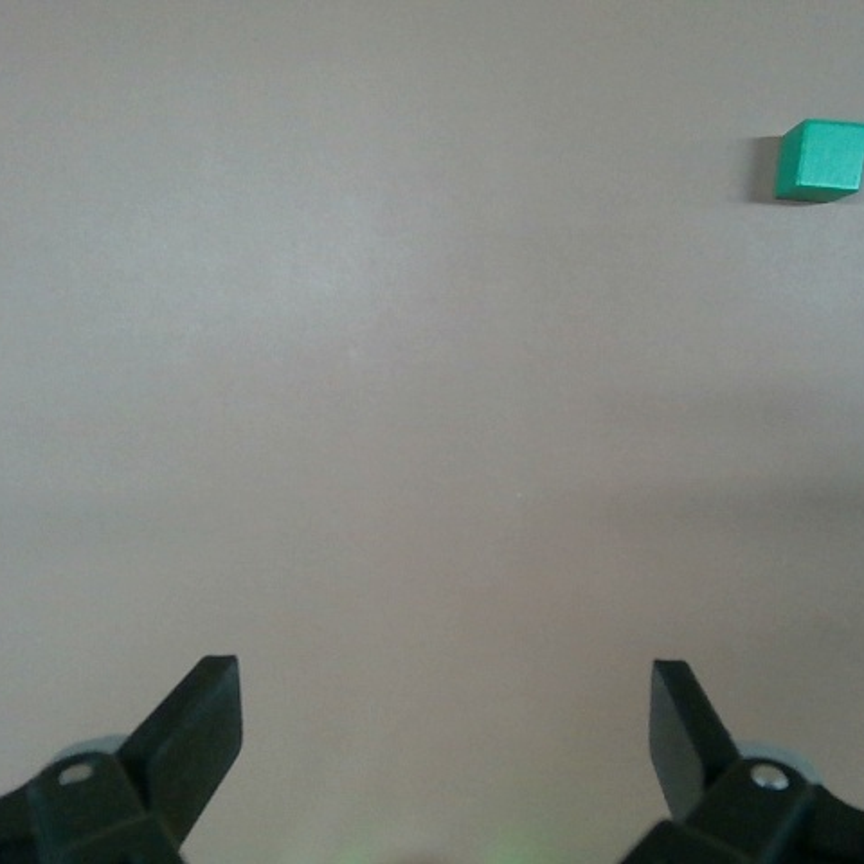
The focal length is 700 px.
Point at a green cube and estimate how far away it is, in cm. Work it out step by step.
Position in the image: (821, 152)
Edges: (780, 157), (862, 164)
Span in the image = √((862 - 780)² + (164 - 157)²) = 82 px
Actual span ≈ 6.0 cm
Depth = focal length · actual span / span in the image = 700 · 6.0 / 82 = 51.2 cm
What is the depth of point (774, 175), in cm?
57.2
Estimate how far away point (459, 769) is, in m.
0.674
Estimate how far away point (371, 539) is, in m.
0.640
